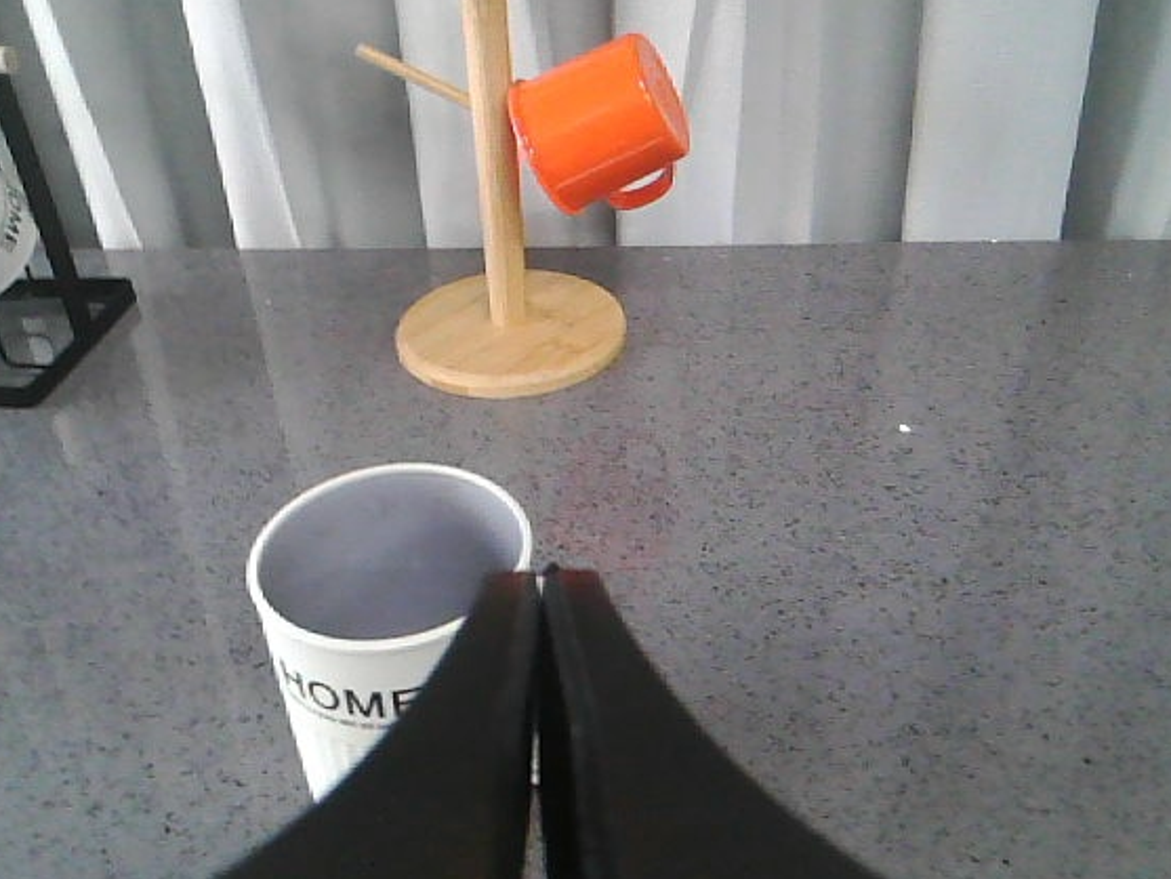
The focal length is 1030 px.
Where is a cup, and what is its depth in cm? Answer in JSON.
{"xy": [600, 120], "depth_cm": 49.9}
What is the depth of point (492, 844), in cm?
6.4
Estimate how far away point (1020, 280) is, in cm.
61.4
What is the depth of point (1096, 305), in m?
0.58
